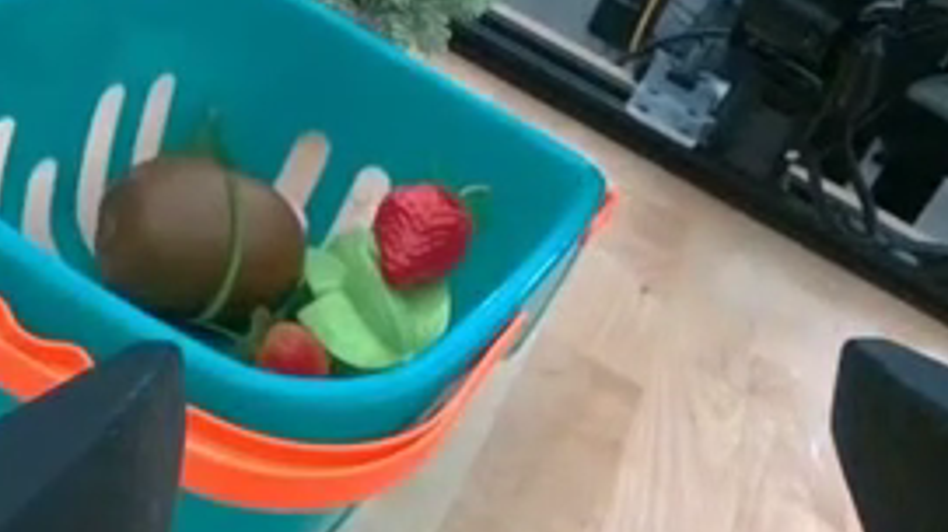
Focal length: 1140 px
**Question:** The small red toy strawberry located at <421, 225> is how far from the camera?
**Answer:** 35.9cm

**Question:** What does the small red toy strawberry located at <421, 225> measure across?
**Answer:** 3.0cm

